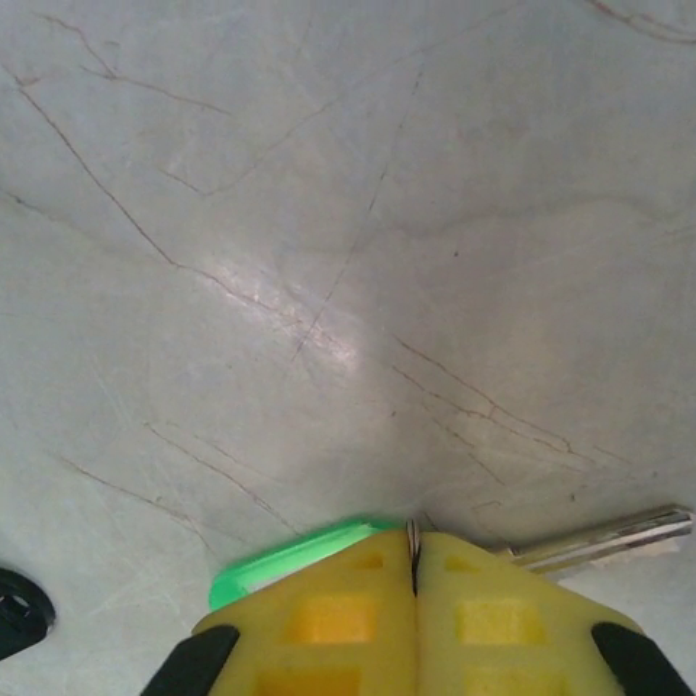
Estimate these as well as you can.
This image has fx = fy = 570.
[request] Are you pointing at the silver blade at (x=608, y=540) closely enough that the miss is under 5 cm? Format: JSON
[reply] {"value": true}
